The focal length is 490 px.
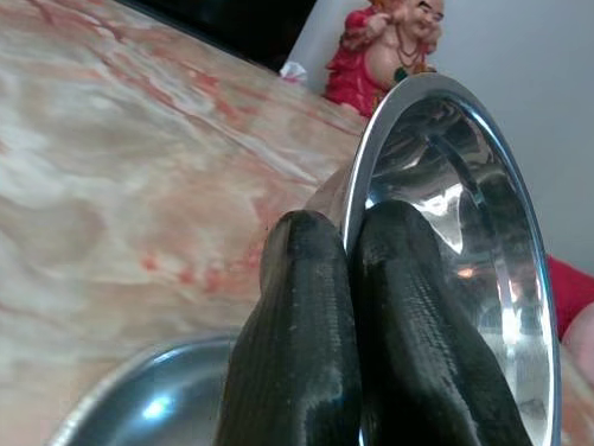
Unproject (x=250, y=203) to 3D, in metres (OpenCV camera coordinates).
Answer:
(-0.039, -0.017, 0.405)

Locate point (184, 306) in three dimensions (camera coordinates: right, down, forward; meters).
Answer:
(-0.063, 0.047, 0.271)

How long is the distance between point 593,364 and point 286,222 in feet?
2.84

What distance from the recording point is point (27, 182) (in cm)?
28.8

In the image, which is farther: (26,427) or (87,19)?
(87,19)

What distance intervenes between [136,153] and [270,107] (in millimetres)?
305

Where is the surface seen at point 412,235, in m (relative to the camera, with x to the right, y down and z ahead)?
(0.020, 0.002, 0.084)

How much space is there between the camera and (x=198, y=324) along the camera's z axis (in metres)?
0.27

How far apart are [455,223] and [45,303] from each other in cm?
19.2

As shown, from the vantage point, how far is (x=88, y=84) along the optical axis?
431 millimetres

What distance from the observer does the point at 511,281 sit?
202 millimetres

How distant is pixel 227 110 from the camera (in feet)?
1.82

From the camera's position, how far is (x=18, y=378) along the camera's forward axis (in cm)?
19.3

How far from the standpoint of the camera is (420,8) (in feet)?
3.85

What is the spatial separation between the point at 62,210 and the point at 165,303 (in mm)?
86

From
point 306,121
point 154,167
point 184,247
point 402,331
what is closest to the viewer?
point 402,331

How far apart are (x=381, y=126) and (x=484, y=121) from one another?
77mm

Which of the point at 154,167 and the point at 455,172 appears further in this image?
the point at 154,167

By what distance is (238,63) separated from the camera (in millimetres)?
754

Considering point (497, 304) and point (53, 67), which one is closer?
point (497, 304)

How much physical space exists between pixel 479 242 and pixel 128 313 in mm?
175

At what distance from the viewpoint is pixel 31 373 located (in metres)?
0.20

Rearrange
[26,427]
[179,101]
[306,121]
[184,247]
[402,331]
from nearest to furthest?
[402,331], [26,427], [184,247], [179,101], [306,121]
